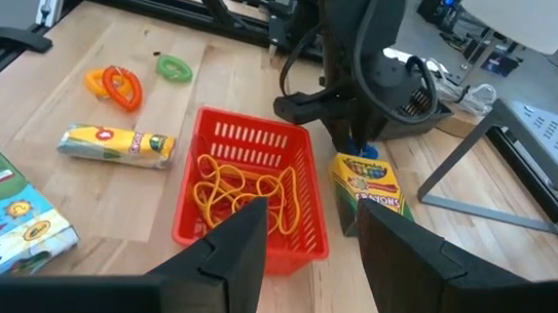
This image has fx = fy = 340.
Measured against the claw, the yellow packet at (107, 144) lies left.
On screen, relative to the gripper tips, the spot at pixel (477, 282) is lower.
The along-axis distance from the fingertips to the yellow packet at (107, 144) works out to 18.8 centimetres.
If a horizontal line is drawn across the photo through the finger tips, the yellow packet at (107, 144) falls above it.
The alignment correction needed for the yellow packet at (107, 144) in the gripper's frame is 17.3 centimetres left and 4.2 centimetres down.
